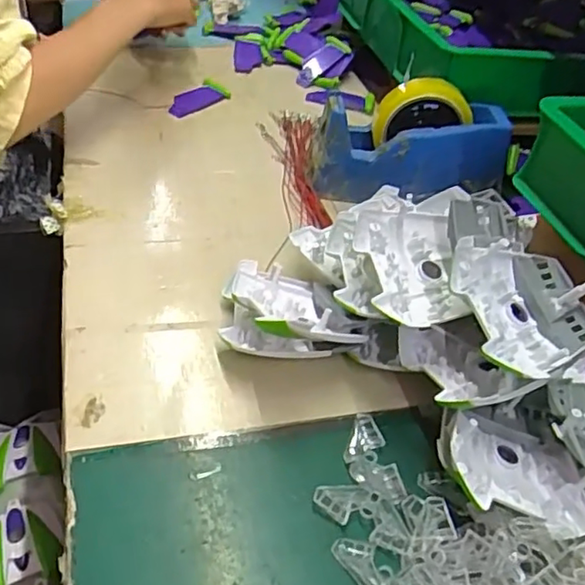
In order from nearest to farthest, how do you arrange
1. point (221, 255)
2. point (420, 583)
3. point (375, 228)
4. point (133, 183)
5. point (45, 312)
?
1. point (420, 583)
2. point (375, 228)
3. point (221, 255)
4. point (133, 183)
5. point (45, 312)

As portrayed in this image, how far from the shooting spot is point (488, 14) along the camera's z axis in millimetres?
857

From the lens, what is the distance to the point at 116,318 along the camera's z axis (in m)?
0.49

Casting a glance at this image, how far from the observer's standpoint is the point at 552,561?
35.7cm

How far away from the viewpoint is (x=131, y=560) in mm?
359

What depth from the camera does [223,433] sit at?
1.415 feet

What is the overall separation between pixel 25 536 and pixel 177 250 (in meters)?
0.36

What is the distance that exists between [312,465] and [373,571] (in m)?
0.08

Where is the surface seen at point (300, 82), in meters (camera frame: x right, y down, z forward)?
(0.011, -0.285, 0.836)

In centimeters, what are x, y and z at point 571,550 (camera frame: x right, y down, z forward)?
(16.3, 15.1, 35.9)

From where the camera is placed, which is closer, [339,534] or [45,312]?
[339,534]

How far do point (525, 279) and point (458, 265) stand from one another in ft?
0.21

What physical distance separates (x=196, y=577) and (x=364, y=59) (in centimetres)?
74.8

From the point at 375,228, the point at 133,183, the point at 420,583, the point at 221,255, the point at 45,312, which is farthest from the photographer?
the point at 45,312

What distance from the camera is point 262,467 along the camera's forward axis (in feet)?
1.37

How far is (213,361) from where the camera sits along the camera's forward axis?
477 millimetres

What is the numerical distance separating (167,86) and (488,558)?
664 millimetres

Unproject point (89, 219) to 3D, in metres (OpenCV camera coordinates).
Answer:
(-0.192, -0.069, 0.582)

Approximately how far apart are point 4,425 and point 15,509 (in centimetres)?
14.8

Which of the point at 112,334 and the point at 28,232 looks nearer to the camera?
the point at 112,334

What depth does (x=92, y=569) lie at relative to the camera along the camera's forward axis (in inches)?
13.93

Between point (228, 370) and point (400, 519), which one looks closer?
point (400, 519)

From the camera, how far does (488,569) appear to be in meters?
0.36
